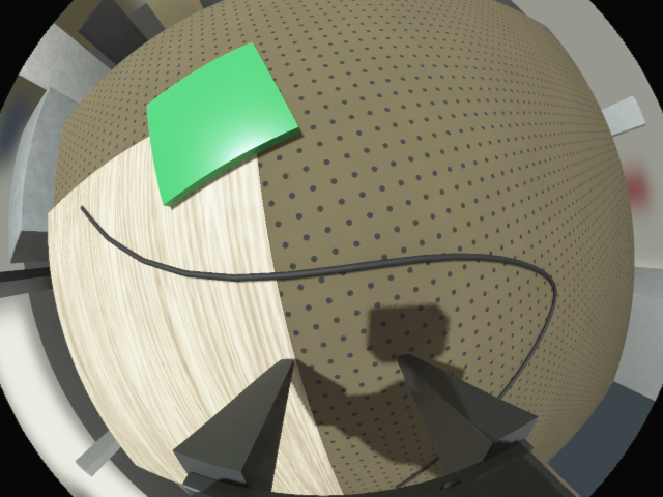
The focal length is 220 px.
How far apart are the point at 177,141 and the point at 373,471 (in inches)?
11.79

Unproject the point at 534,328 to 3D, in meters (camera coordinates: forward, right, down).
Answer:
(0.126, 0.173, 0.069)

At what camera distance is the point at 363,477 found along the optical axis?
0.407 ft

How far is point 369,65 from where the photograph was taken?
11.8 cm

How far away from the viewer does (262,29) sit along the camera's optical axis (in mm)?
115

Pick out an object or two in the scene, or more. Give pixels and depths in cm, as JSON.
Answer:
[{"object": "tile", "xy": [214, 121], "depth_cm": 10.8}]

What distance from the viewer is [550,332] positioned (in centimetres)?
12.7

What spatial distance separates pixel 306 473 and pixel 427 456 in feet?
0.36

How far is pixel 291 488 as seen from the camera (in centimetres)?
12.2

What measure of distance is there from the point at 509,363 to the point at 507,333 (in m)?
0.03

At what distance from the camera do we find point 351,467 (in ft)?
0.40

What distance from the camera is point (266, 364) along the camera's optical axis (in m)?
0.12

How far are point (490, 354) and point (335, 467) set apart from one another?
15.6 cm

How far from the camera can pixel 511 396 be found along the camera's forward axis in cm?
12.7

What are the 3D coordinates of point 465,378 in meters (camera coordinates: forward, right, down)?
(0.124, 0.099, 0.096)
